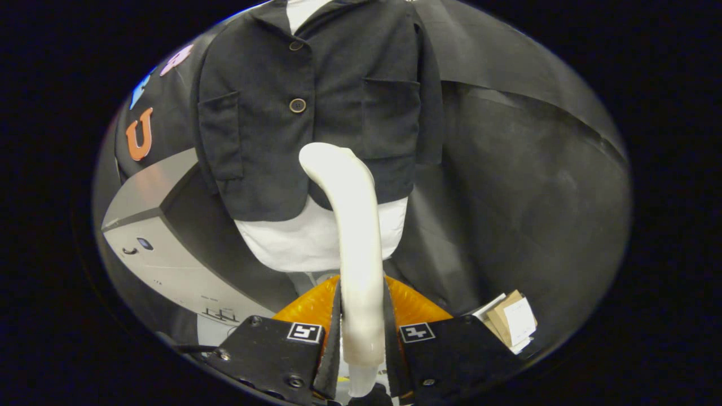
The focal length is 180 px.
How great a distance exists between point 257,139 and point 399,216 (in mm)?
295

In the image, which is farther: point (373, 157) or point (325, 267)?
point (325, 267)

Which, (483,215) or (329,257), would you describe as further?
(483,215)

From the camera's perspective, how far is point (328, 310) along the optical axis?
0.09 m

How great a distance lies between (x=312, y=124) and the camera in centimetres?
21.3

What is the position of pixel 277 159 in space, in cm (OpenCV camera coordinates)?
(-12.2, -7.4, 22.2)

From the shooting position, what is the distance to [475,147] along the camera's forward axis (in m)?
0.44

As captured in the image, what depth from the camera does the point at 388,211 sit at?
0.34 meters

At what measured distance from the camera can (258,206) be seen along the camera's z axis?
246mm

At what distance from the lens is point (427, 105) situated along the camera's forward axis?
0.839 ft

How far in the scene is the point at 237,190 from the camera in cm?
22.5

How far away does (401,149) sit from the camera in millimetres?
271

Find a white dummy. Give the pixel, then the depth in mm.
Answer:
(304, 239), 306 mm

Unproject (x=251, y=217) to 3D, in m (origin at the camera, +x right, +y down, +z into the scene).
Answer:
(-0.187, 0.021, 0.252)

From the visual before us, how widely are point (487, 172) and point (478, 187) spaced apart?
0.07m

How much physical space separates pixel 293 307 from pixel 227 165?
0.24 meters

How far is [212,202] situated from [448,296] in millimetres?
1042
